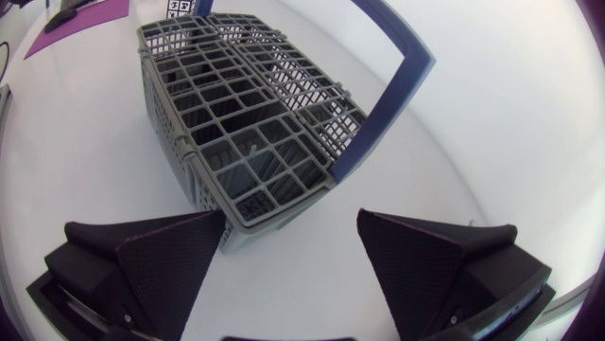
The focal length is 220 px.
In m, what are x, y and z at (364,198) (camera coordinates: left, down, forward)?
(-0.101, 0.056, 0.294)

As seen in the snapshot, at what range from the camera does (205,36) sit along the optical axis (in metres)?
0.160

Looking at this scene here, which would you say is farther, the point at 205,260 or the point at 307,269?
the point at 307,269

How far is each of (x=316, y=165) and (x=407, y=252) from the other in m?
0.076

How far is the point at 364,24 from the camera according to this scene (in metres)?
0.528

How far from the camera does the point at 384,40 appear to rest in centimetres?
51.3

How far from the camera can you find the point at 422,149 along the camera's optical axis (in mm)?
452

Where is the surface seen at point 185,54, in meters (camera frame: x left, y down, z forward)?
(0.087, -0.085, 0.143)

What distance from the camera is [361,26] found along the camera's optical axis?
53.7 cm

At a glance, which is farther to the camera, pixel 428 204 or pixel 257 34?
pixel 428 204

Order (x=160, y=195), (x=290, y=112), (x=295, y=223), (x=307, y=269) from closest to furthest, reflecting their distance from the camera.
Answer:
(x=290, y=112) < (x=160, y=195) < (x=307, y=269) < (x=295, y=223)

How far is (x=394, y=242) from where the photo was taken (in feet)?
0.221

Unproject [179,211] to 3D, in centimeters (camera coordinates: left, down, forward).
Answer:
(11.5, 5.2, 19.0)

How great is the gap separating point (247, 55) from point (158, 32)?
0.312ft

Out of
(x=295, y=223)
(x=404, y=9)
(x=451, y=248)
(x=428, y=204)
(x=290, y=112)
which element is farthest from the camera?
(x=404, y=9)

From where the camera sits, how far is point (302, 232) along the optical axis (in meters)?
0.232

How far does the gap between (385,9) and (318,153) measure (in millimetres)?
91

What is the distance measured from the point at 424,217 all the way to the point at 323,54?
17.57 inches

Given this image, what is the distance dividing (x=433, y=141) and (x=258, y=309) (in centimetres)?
57.5

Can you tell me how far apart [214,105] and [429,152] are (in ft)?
1.681

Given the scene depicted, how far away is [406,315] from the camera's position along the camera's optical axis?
54 mm

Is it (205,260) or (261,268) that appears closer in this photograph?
(205,260)

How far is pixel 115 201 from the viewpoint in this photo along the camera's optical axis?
16.3cm
